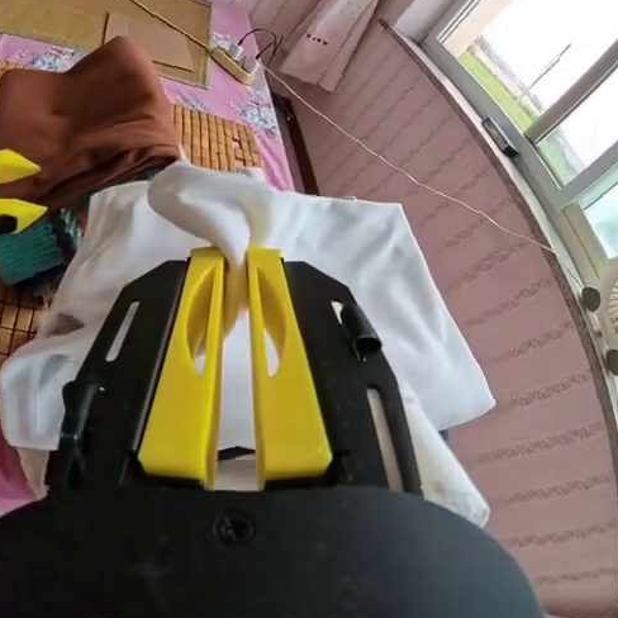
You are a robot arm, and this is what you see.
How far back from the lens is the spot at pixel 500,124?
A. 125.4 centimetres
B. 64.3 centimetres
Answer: A
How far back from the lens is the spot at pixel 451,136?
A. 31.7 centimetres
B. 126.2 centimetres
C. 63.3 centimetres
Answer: B
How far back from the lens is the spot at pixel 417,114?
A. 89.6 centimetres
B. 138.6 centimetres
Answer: B
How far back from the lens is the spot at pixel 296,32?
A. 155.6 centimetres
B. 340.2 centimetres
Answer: A
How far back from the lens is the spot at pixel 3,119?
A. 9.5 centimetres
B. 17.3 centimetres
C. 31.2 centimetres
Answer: C
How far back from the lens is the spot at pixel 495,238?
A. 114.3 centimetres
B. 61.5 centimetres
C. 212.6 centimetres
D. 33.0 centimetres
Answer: A
